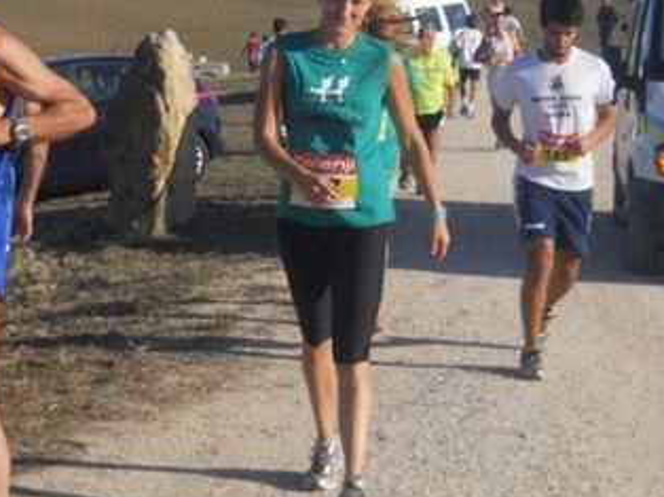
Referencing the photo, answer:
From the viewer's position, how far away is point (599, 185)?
19.3 meters

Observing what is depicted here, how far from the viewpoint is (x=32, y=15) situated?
71654 mm

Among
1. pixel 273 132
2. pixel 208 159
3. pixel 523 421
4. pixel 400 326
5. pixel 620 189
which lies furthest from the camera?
pixel 208 159

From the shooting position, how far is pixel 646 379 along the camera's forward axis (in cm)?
929

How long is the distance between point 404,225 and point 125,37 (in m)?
49.3

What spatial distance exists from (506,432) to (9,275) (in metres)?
5.79

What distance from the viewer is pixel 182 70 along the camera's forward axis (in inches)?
598

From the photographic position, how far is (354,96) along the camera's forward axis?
6.52 metres

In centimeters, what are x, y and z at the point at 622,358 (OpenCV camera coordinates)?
(158, 60, 980)

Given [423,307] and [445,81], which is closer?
[423,307]

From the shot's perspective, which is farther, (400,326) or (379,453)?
(400,326)

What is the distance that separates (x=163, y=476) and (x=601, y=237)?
836cm

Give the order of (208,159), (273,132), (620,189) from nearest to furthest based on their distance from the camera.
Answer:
(273,132)
(620,189)
(208,159)

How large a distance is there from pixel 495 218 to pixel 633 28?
250cm

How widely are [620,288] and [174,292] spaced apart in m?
3.03

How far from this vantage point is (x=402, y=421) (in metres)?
8.26

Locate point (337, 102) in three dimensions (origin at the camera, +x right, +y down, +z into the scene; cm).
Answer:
(2, -52, 651)

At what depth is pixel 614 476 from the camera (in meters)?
7.36

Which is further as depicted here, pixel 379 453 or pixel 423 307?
pixel 423 307

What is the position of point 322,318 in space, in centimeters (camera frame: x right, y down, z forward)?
(-3, 26, 663)

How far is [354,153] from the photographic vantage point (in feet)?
21.4

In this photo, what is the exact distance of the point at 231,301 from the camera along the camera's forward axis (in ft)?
37.5

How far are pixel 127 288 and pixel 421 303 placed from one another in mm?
2031
